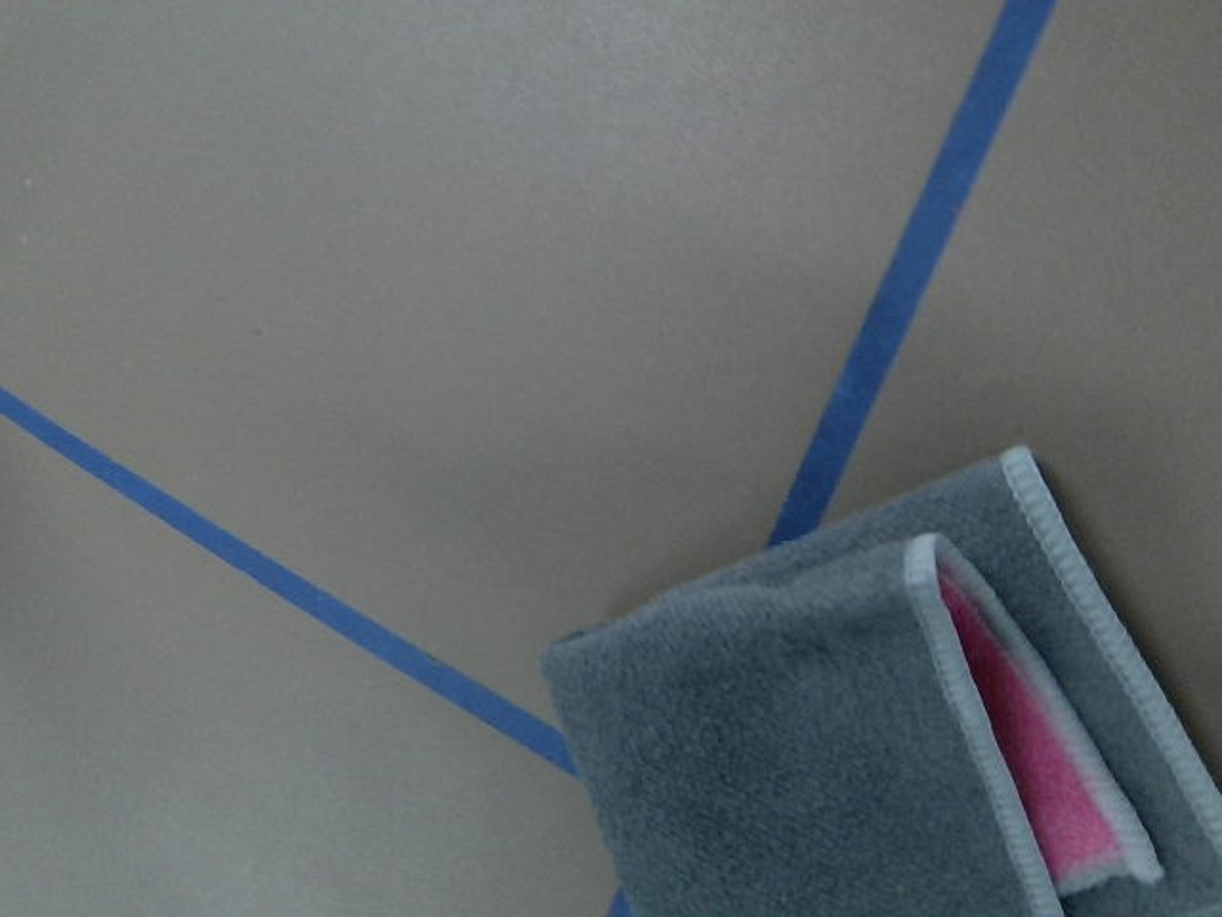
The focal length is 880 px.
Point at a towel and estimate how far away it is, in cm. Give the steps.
Location: (902, 715)
Edge pixels: (626, 884), (1148, 669)
Apparent size = √((1148 − 626)² + (884 − 669)²) = 565 px
Physical size ≈ 11.8 cm
Distance = focal length × physical size ÷ apparent size = 880 × 11.8 ÷ 565 = 18.4 cm
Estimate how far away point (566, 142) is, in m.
0.216
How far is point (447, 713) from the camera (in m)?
0.242
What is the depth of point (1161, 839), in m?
0.166
